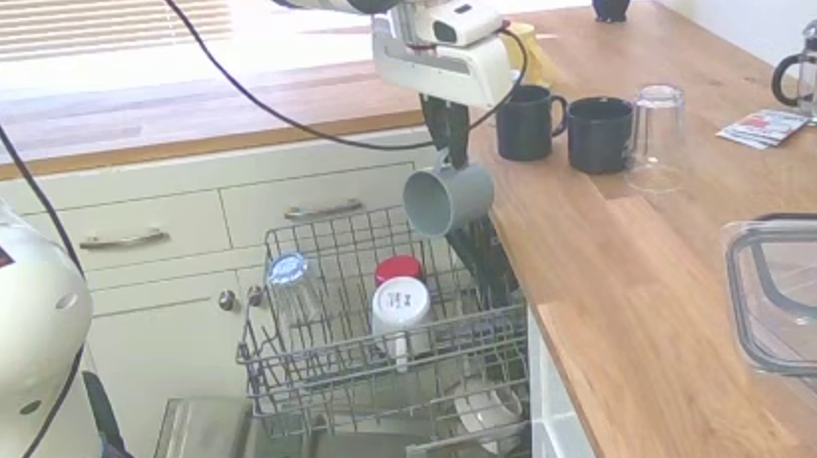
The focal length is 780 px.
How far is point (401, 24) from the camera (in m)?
0.855
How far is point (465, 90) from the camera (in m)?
0.868
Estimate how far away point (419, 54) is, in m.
0.902
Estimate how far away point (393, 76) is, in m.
0.950
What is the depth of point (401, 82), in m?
0.945
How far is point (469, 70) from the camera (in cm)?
85.0
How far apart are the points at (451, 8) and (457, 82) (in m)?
0.083
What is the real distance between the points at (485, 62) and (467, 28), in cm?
4.1
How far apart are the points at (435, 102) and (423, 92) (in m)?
0.019
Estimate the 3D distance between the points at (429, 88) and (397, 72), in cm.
5.5
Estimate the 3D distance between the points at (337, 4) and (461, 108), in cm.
21.0
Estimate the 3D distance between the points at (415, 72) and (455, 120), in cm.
7.3
